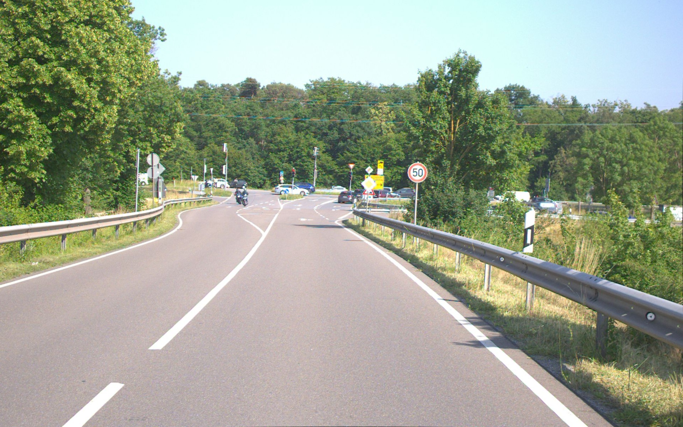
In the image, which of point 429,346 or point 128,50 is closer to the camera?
point 429,346

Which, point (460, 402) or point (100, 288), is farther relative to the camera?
point (100, 288)

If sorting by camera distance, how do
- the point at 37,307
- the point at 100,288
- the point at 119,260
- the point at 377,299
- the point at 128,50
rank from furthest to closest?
the point at 128,50
the point at 119,260
the point at 100,288
the point at 377,299
the point at 37,307

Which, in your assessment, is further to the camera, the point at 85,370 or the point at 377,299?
the point at 377,299

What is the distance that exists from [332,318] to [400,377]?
4.55 meters

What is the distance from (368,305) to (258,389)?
22.7ft

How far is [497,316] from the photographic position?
15.2 metres

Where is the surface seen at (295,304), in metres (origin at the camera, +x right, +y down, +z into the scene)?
(-0.59, 1.26, 16.37)

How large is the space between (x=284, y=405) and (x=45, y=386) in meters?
2.05

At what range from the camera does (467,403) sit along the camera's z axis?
29.1ft

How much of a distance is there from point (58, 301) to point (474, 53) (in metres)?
35.1

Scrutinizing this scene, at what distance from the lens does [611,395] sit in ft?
30.3

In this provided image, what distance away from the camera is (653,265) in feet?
84.4

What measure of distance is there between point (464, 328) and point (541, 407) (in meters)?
4.89

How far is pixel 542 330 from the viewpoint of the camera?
13.4 meters

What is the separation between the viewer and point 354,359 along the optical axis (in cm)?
1099

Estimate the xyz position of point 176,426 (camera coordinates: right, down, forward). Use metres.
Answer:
(-1.05, 1.39, 7.85)

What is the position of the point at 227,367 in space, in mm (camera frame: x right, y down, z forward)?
(-972, 1362, 10590)

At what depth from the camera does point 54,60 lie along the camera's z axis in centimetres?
3779

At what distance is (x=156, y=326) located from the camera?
536 inches

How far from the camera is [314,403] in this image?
879 centimetres

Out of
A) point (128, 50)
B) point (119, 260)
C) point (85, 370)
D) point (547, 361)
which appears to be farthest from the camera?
point (128, 50)

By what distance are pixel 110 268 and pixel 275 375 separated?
1367 centimetres
